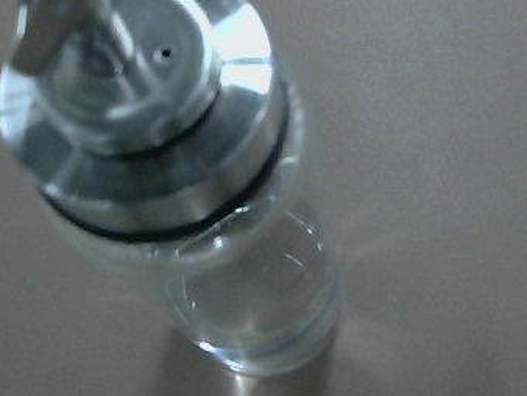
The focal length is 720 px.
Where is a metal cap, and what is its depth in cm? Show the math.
Pixel: (144, 106)
Edges: (7, 64), (254, 9)
Span in the image = √((254 − 7)² + (64 − 9)²) = 253 px
Actual span ≈ 4.5 cm
Distance from the camera = focal length × actual span ÷ span in the image = 720 × 4.5 ÷ 253 = 12.8 cm
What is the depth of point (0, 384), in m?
0.27
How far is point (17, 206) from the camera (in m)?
0.30
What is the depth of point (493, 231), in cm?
27.5
